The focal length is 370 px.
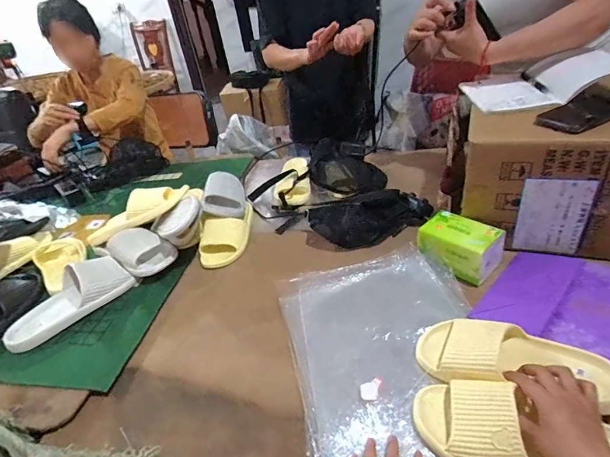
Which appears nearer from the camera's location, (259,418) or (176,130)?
(259,418)

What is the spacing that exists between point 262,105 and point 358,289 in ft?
6.033

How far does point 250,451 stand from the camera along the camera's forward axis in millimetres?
514

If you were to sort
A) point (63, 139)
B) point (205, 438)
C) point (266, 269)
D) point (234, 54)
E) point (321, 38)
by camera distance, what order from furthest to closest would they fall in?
point (234, 54) > point (63, 139) > point (321, 38) > point (266, 269) > point (205, 438)

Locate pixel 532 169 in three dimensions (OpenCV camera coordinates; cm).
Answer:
(38.1, -9.9, 60.1)

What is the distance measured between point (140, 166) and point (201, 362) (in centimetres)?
82.4

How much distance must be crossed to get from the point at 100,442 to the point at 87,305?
0.936 feet

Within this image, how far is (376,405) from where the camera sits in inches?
20.07

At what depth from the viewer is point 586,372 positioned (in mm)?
469

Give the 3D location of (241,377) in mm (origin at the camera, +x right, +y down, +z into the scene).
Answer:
(-102, 241, 596)

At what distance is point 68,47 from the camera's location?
123.0cm

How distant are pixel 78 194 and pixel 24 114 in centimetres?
87.5

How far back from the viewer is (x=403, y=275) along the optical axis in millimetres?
687

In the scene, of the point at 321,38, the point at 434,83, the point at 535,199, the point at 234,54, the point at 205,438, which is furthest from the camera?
the point at 234,54

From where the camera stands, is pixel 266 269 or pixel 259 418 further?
pixel 266 269

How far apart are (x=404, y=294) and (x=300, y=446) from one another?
0.989 feet

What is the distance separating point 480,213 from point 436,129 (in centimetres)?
71.8

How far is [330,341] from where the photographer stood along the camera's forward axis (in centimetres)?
60.7

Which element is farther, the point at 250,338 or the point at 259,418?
the point at 250,338

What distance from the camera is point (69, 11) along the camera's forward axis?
1.188 metres

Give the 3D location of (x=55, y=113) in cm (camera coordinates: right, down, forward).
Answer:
(-77.7, -36.0, 117.5)

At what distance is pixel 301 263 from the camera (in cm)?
79.4

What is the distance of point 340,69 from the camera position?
3.932 feet
